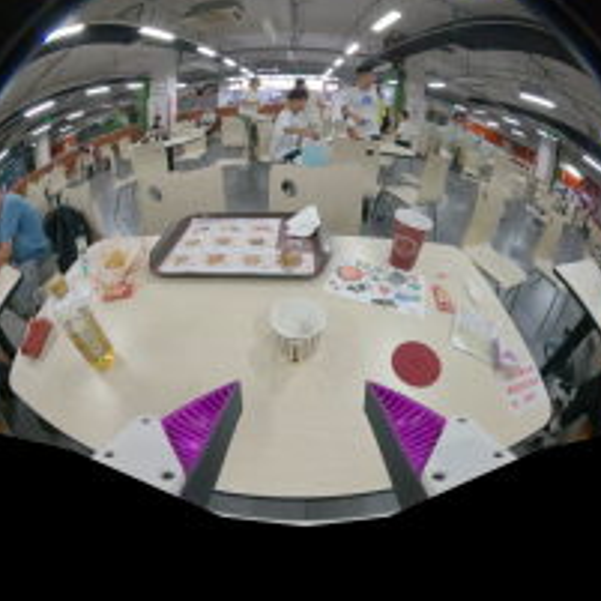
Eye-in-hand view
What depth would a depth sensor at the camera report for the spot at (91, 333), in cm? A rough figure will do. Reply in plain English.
The estimated depth of the spot at (91, 333) from the camera is 29 centimeters.
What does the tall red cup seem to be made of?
Probably paper
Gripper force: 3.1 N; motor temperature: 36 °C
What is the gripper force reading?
3.1 N
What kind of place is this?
It looks like a cafeteria or food court dining area.
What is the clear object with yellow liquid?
It is a bottle.
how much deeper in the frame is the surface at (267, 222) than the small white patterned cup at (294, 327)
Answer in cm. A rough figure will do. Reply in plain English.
The front-to-back separation from the small white patterned cup at (294, 327) back to the surface at (267, 222) is 28 centimeters.
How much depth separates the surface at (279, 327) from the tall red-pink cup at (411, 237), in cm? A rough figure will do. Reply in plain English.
The tall red-pink cup at (411, 237) sits deeper in the scene than the surface at (279, 327), by 11 centimeters.
